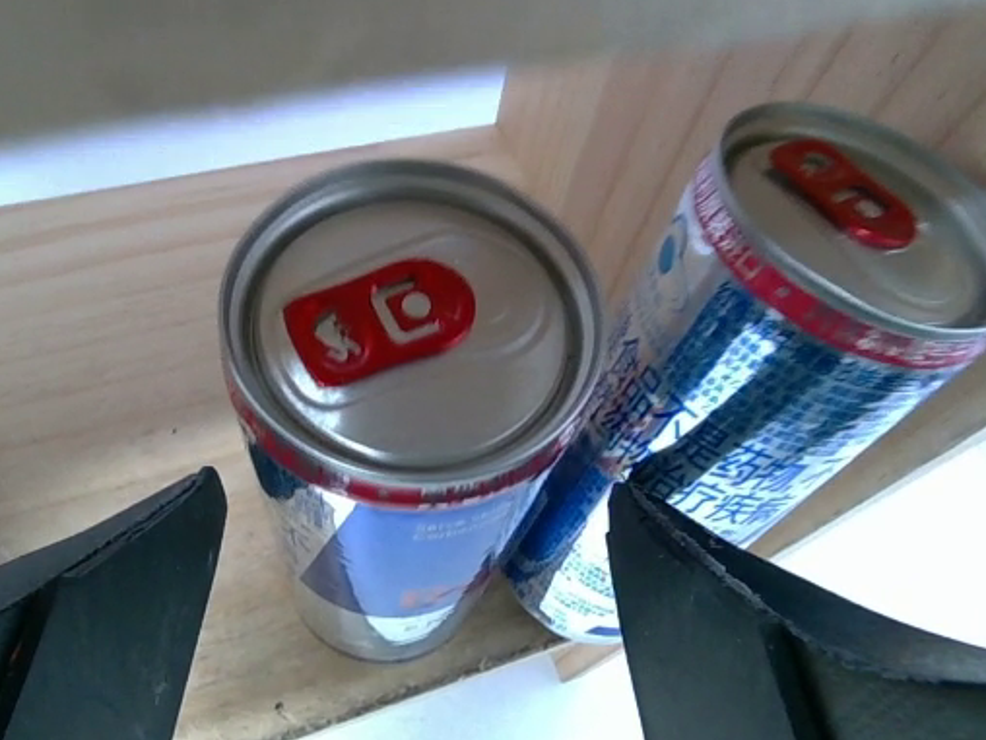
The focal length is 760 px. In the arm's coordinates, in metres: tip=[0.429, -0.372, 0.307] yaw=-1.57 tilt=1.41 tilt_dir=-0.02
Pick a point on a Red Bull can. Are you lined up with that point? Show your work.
Red Bull can: at (410, 391)
Spot straight below the gripper: (413, 497)
Error right in the picture ~ -0.005 m
Error up in the picture ~ -0.009 m (measured in the arm's xy plane; from this camera angle, the point appears above the landing spot)
Picture right, in the arm's axes = (cos(yaw), sin(yaw)) = (cos(-1.57), sin(-1.57)) = (0.001, -1.000)
Picture up, in the arm's axes = (-sin(yaw), cos(yaw)) = (1.000, 0.001)
Move = error right * picture right + error up * picture up = -0.005 * (0.001, -1.000) + (-0.009) * (1.000, 0.001) = (-0.009, 0.005) m
Target = tip + move = (0.429, -0.372) + (-0.009, 0.005) = (0.420, -0.367) m
Length of the move = sqrt((-0.009)**2 + 0.005**2) = 0.010 m
Lined up (within 0.02 m)? 0.010 < 0.02, so yes
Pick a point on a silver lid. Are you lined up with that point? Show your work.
Silver lid: at (457, 416)
Spot straight below the gripper: (413, 497)
Error right in the picture ~ 0.001 m
Error up in the picture ~ -0.012 m (measured in the arm's xy plane; from this camera angle, the point appears above the landing spot)
Picture right, in the arm's axes = (cos(yaw), sin(yaw)) = (cos(-1.57), sin(-1.57)) = (0.001, -1.000)
Picture up, in the arm's axes = (-sin(yaw), cos(yaw)) = (1.000, 0.001)
Move = error right * picture right + error up * picture up = 0.001 * (0.001, -1.000) + (-0.012) * (1.000, 0.001) = (-0.012, -0.001) m
Target = tip + move = (0.429, -0.372) + (-0.012, -0.001) = (0.417, -0.373) m
Length of the move = sqrt((-0.012)**2 + (-0.001)**2) = 0.012 m
Lined up (within 0.02 m)? 0.012 < 0.02, so yes
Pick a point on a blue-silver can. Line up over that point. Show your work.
Blue-silver can: at (831, 270)
Spot straight below the gripper: (413, 497)
Error right in the picture ~ 0.052 m
Error up in the picture ~ 0.010 m
Picture right, in the arm's axes = (cos(yaw), sin(yaw)) = (cos(-1.57), sin(-1.57)) = (0.001, -1.000)
Picture up, in the arm's axes = (-sin(yaw), cos(yaw)) = (1.000, 0.001)
Move = error right * picture right + error up * picture up = 0.052 * (0.001, -1.000) + 0.010 * (1.000, 0.001) = (0.010, -0.052) m
Target = tip + move = (0.429, -0.372) + (0.010, -0.052) = (0.439, -0.424) m
Length of the move = sqrt(0.010**2 + (-0.052)**2) = 0.053 m
Lined up before the move (within 0.02 m)? 0.053 >= 0.02, so no
